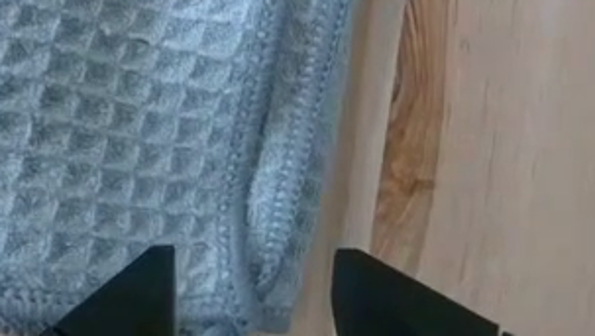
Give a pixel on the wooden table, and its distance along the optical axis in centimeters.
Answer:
(588,75), 18.5 centimeters

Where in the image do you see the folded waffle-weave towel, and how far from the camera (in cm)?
(126, 61), 12.5 cm

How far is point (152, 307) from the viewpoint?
0.080 m

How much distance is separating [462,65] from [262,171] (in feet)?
0.212

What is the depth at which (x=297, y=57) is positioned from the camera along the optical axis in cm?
14.0

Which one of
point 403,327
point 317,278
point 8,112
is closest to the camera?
point 403,327

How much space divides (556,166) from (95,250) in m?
0.126

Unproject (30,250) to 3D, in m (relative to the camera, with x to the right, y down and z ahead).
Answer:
(-0.051, 0.016, 0.115)

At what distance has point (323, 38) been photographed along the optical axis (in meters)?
0.142

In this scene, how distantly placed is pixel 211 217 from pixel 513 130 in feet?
0.293

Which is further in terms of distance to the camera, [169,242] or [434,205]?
[434,205]

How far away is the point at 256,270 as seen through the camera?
0.448 ft

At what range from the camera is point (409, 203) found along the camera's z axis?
168 mm

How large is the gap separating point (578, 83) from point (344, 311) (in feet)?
0.385

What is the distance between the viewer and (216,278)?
0.431ft

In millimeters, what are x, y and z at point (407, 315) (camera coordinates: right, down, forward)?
(13, 18, 81)

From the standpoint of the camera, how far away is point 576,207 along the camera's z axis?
0.615 feet

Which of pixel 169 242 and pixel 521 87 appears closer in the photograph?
pixel 169 242

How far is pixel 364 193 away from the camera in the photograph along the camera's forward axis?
163mm
